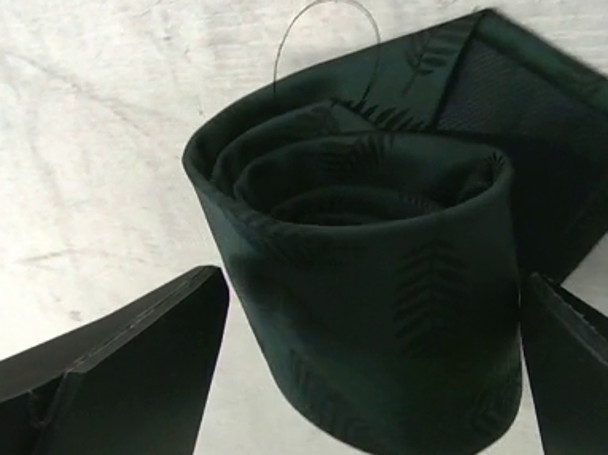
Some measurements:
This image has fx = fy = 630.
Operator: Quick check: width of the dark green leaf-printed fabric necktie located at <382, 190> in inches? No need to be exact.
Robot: 3 in
